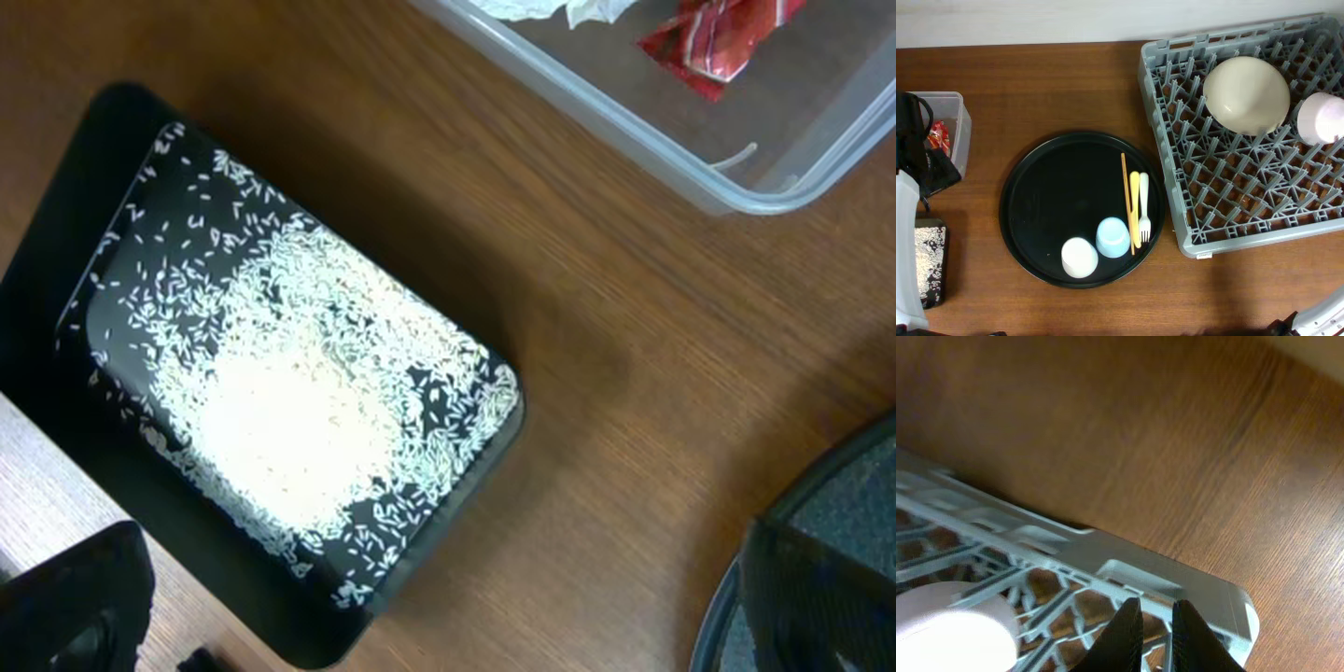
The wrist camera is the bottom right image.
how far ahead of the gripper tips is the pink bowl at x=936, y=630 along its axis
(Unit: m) 0.062 m
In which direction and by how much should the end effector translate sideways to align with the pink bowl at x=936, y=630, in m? Left by 0.136 m
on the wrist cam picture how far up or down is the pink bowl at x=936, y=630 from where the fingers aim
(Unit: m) Down by 0.077 m
